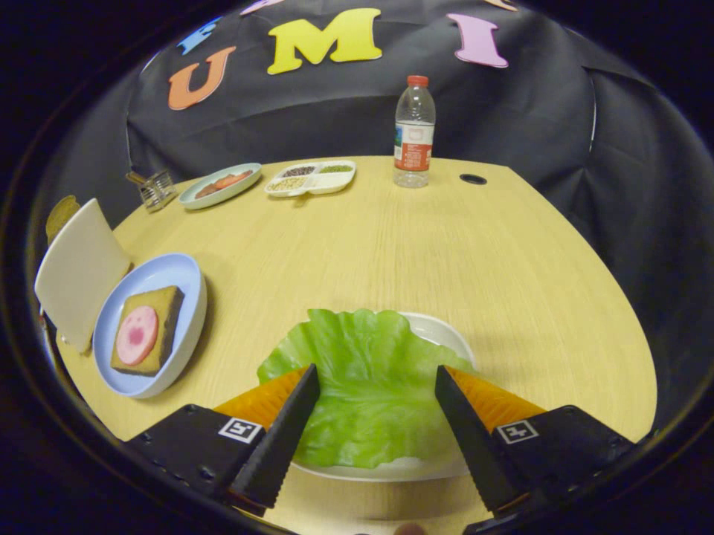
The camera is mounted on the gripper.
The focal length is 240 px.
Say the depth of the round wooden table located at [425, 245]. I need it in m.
0.266 metres.
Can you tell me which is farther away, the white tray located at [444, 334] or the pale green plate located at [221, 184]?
The pale green plate.
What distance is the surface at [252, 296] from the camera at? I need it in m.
0.232 metres.
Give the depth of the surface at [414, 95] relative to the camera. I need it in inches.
10.3 inches.
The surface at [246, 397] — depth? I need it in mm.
93 millimetres.
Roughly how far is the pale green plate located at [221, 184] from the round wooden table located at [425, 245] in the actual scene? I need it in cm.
48.9 centimetres.
